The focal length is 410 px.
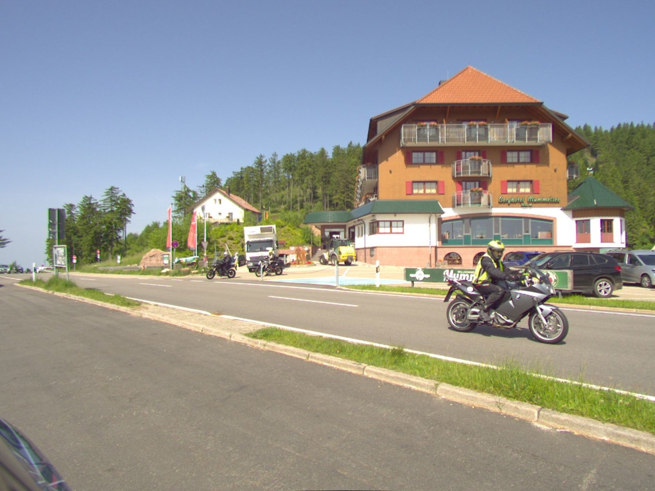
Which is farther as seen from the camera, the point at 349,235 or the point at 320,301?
the point at 349,235

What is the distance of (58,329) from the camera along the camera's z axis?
8379 mm

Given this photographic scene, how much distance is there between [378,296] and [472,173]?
27.3 meters

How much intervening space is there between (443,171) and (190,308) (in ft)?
107

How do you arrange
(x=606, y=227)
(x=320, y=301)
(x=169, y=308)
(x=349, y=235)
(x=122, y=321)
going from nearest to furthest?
(x=122, y=321)
(x=169, y=308)
(x=320, y=301)
(x=606, y=227)
(x=349, y=235)

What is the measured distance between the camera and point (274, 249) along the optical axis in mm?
34489

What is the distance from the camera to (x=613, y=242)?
36677mm

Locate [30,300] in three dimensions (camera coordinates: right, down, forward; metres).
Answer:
(-10.45, 1.87, 14.92)

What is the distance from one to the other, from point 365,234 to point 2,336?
3494 centimetres

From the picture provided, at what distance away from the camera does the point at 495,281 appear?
6845 mm

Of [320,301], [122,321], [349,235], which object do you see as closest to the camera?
[122,321]

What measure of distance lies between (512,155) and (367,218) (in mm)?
15534

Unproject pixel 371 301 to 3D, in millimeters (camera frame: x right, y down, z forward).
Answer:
(1394, 1720, 12905)

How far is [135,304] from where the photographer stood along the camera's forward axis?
11.8 meters

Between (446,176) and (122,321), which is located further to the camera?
(446,176)

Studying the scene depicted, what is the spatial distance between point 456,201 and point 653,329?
32518 mm

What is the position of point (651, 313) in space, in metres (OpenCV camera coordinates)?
(7.81, 1.59, 9.48)

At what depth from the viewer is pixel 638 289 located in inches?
698

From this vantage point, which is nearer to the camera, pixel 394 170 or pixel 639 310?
pixel 639 310

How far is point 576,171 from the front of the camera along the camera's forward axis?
39.0m

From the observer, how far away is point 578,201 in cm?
3779

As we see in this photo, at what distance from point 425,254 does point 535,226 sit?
15.0 metres

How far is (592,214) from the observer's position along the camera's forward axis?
121 feet
